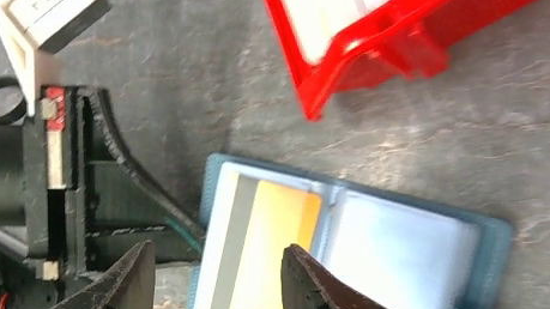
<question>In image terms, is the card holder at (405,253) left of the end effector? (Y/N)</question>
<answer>N</answer>
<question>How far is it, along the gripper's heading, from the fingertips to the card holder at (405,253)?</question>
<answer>1.3 in</answer>
